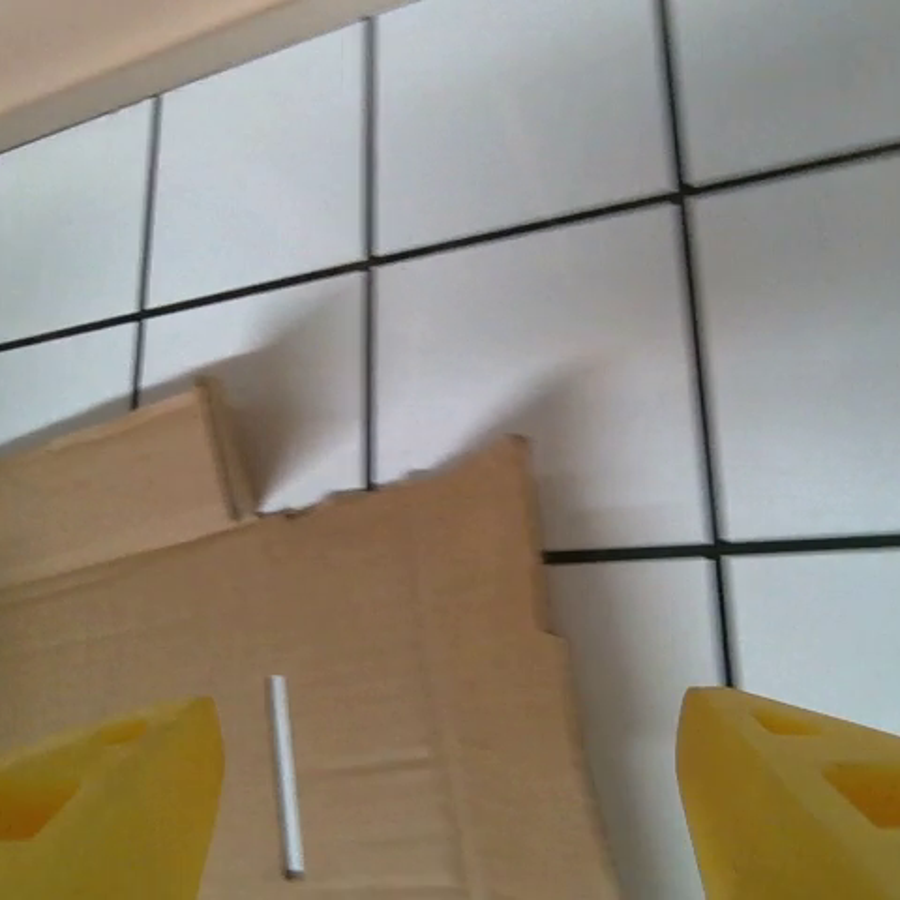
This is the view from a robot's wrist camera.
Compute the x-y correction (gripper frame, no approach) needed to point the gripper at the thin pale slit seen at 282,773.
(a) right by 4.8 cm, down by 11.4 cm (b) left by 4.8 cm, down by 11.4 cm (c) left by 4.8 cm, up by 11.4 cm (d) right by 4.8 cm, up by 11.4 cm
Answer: (b) left by 4.8 cm, down by 11.4 cm
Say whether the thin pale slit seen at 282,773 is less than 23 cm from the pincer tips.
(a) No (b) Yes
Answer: (b) Yes
